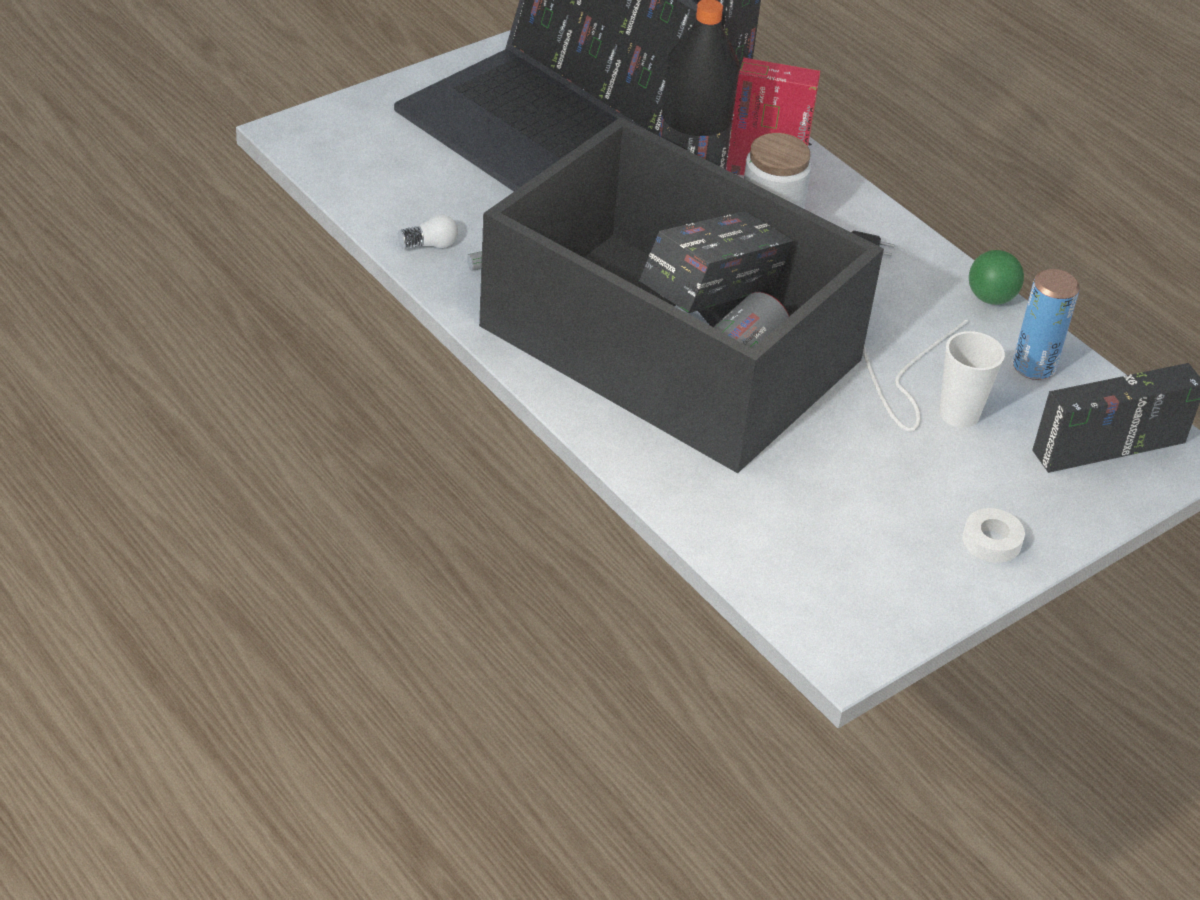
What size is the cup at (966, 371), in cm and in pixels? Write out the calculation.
Actual size ~ 11.0 cm
Edges: (946, 422), (982, 333)
Apparent size = sqrt((982 - 946)**2 + (422 - 333)**2) = 96 px
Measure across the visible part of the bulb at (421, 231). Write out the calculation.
Actual size ~ 7.3 cm
Edges: (398, 232), (457, 230)
Apparent size = sqrt((457 - 398)**2 + (232 - 230)**2) = 59 px
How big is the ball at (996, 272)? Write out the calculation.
Actual size ~ 6.6 cm
Edges: (996, 250), (996, 304)
Apparent size = 304 - 250 = 54 px
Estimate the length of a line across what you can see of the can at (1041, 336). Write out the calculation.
Actual size ~ 13.9 cm
Edges: (1029, 378), (1060, 270)
Apparent size = sqrt((1060 - 1029)**2 + (378 - 270)**2) = 112 px
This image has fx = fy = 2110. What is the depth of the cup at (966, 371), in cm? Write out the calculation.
Depth = focal length * actual size / apparent size = 2110 * 11.0 / 96 = 241.8 cm
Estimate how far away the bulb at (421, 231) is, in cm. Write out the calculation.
Depth = focal length * actual size / apparent size = 2110 * 7.3 / 59 = 261.1 cm
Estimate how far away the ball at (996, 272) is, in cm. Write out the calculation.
Depth = focal length * actual size / apparent size = 2110 * 6.6 / 54 = 257.9 cm
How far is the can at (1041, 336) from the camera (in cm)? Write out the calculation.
Depth = focal length * actual size / apparent size = 2110 * 13.9 / 112 = 261.9 cm
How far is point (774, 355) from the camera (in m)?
2.299
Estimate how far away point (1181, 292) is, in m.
3.910
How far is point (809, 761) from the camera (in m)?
3.057
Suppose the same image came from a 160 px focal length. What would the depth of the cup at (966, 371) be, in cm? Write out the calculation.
Depth = focal length * actual size / apparent size = 160 * 11.0 / 96 = 18.3 cm
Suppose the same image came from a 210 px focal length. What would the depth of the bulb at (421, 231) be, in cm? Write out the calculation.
Depth = focal length * actual size / apparent size = 210 * 7.3 / 59 = 26.0 cm
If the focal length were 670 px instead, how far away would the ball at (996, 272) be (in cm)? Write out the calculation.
Depth = focal length * actual size / apparent size = 670 * 6.6 / 54 = 81.9 cm
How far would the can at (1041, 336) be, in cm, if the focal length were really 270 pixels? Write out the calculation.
Depth = focal length * actual size / apparent size = 270 * 13.9 / 112 = 33.5 cm
